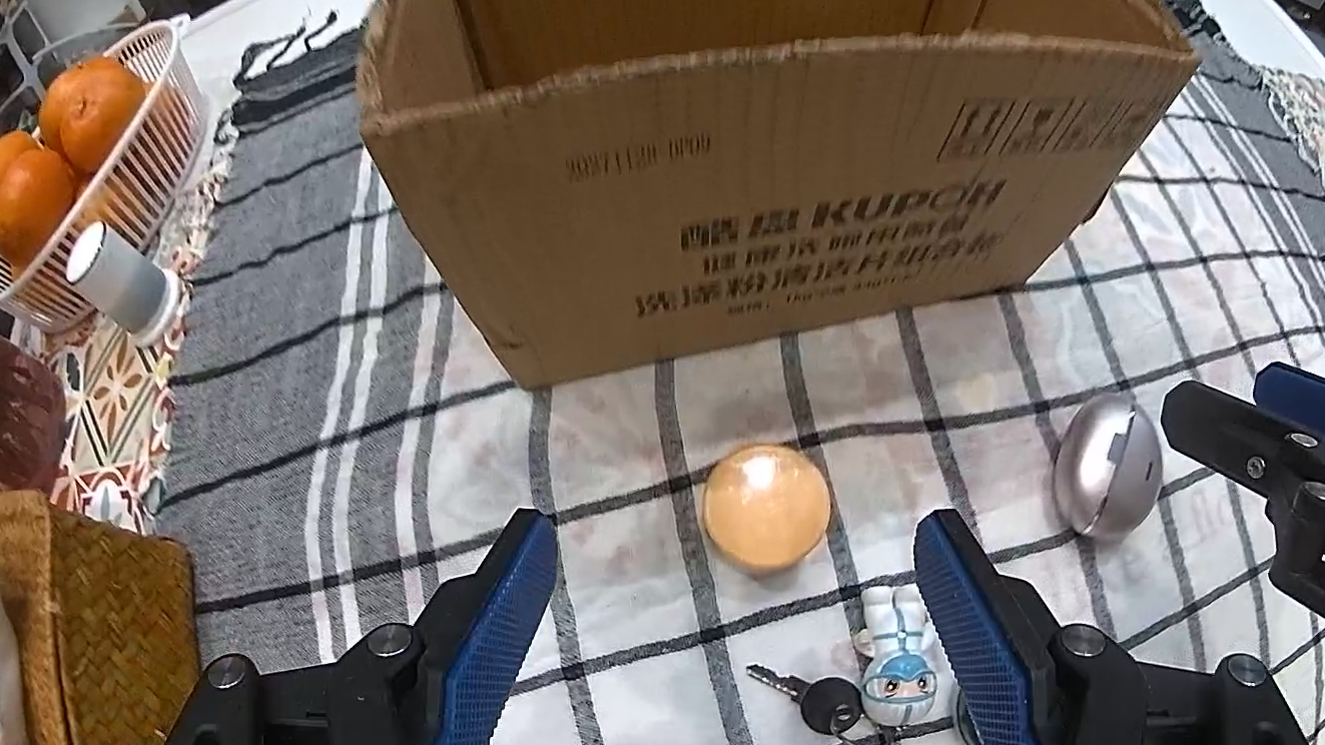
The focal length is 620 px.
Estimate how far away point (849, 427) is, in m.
0.238
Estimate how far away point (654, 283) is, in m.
0.183
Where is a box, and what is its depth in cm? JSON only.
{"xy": [742, 160], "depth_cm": 13.9}
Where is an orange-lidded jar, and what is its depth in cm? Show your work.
Location: (766, 508)
Edge pixels: (720, 459), (809, 554)
Size in pixels = √((809 − 720)² + (554 − 459)²) = 130 px
True size ≈ 4.1 cm
Distance from the camera = focal length × true size ÷ size in pixels = 620 × 4.1 ÷ 130 = 19.6 cm
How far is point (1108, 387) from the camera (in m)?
0.249
